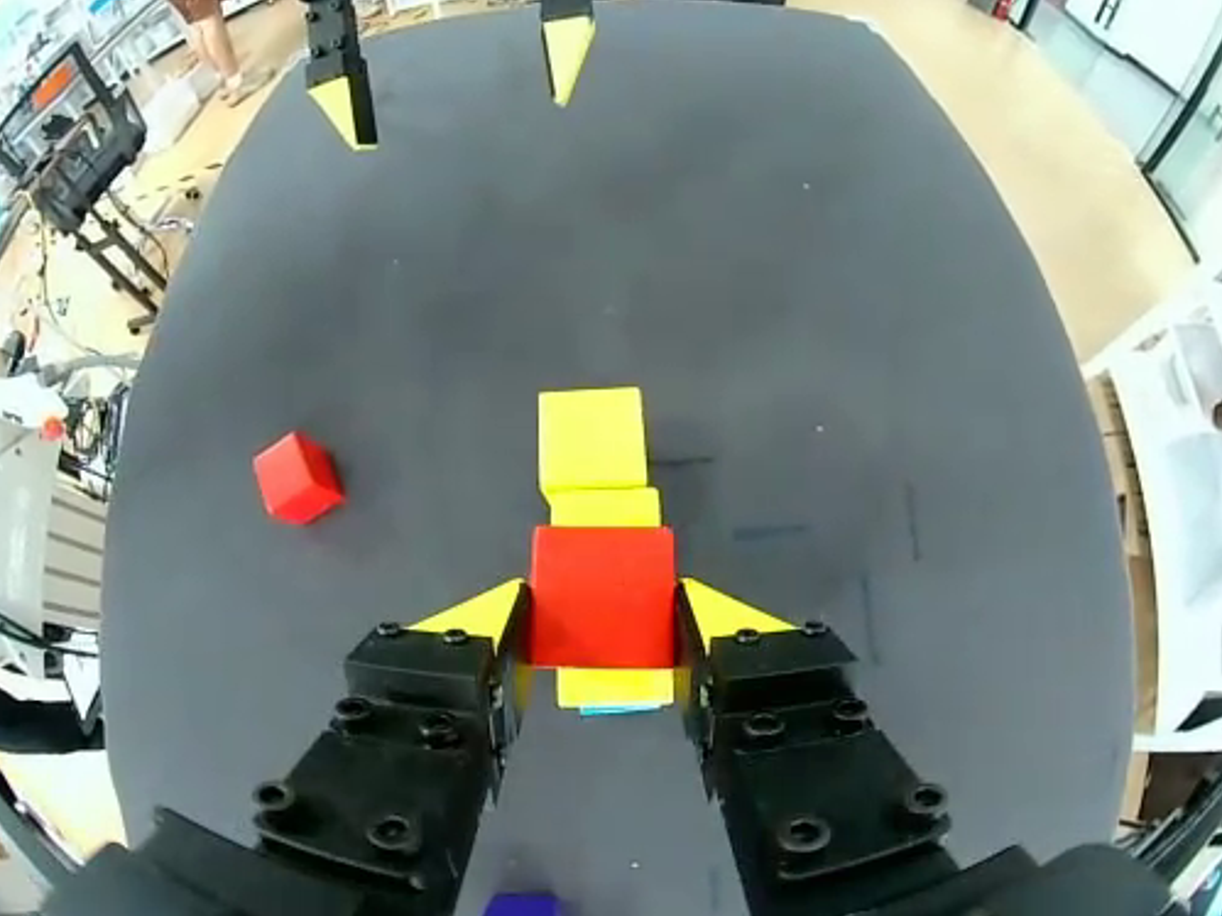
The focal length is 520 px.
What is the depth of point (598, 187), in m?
0.31
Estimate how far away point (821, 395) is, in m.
0.25
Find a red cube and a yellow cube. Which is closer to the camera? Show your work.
Red cube: at (297, 478), depth ≈ 20.4 cm
Yellow cube: at (591, 429), depth ≈ 14.9 cm
Compare the depths: 14.9 < 20.4
Closer: yellow cube
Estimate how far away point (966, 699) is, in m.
0.18
